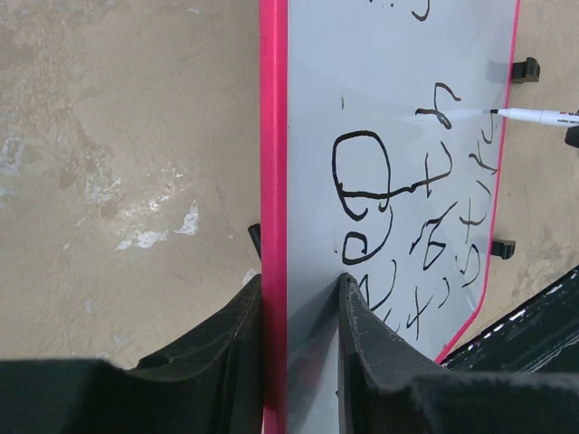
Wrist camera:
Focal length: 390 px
pixel [270, 283] further than 230mm from cam
Answer in JSON.
Answer:
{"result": false}
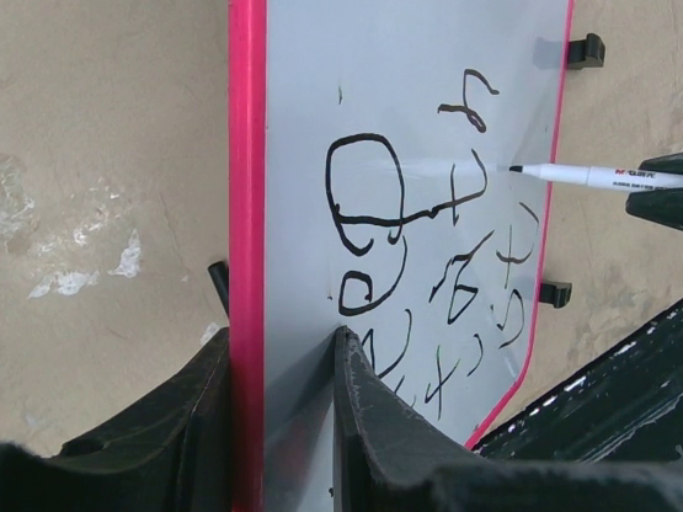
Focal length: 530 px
pixel [465, 139] further than 100mm from cam
Answer in JSON.
Answer:
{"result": true}
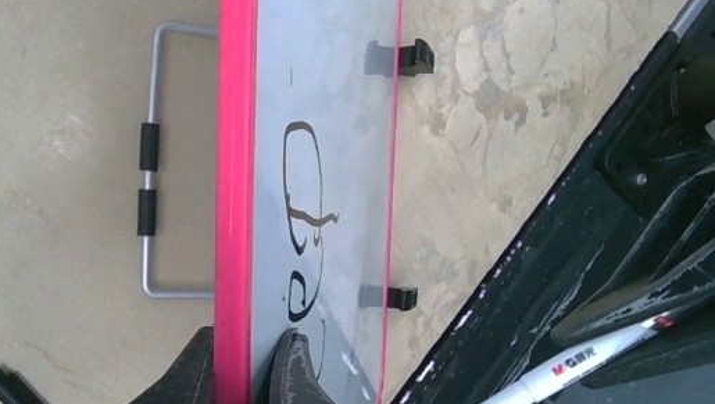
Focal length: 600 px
pixel [393, 290] further than 600mm from cam
Answer in JSON.
Answer:
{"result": false}
